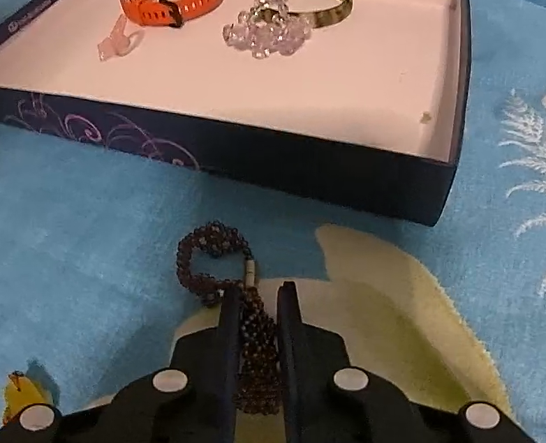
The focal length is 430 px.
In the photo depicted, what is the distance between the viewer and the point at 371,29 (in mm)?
225

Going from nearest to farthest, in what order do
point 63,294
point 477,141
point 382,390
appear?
point 382,390, point 63,294, point 477,141

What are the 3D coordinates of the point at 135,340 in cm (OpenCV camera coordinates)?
(-4.4, 3.9, 13.1)

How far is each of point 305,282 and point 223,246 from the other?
0.104 ft

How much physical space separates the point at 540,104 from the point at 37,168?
250 millimetres

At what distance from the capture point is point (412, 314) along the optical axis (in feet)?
0.41

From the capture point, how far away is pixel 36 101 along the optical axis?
0.17m

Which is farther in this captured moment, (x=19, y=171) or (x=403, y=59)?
(x=403, y=59)

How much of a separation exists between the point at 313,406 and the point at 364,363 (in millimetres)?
49

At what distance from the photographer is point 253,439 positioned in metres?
0.11

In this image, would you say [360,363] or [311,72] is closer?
[360,363]

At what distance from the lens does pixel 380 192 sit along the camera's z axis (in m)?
0.14

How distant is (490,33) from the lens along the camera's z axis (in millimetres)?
215

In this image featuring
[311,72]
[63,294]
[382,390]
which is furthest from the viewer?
[311,72]

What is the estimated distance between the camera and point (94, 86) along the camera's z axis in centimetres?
21.8

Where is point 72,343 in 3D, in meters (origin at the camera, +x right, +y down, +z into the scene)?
(-0.068, 0.043, 0.131)

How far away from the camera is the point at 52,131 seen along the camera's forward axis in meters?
0.19

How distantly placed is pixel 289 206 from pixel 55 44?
22.4 cm

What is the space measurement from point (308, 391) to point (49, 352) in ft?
0.32

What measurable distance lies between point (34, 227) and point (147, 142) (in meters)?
0.06

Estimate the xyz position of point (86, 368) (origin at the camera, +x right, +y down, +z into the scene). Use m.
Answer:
(-0.061, 0.049, 0.126)

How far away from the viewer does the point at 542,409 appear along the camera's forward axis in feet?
0.33
